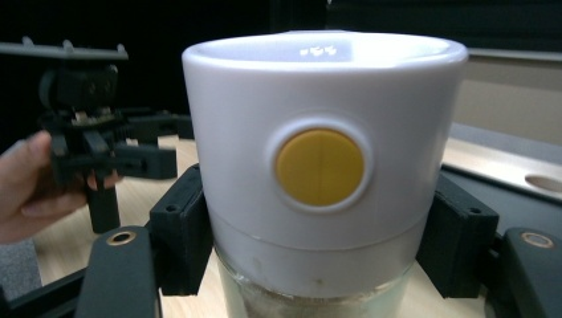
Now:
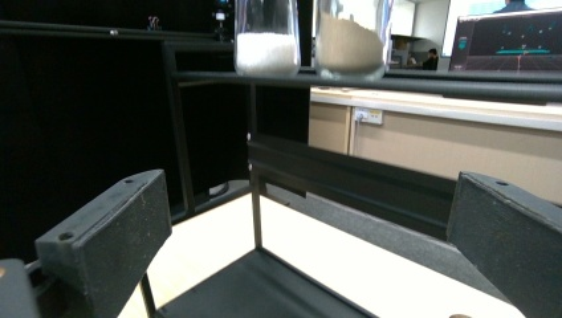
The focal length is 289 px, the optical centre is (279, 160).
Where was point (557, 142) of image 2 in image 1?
out of view
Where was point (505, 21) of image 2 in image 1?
out of view
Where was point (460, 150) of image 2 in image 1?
[506, 95]
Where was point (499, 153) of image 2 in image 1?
[550, 97]
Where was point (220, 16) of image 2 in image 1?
out of view
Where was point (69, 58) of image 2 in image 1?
out of view
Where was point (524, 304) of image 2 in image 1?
on the gripper
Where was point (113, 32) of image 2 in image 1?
out of view
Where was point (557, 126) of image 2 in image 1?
out of view
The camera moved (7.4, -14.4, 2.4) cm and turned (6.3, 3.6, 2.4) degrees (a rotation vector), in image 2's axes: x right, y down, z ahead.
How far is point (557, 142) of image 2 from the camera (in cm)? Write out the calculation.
In image 1: out of view, so can't triangulate
Estimated depth ~ 118.1 cm
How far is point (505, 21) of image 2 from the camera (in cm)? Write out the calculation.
In image 1: out of view, so can't triangulate
Estimated depth ~ 158.8 cm
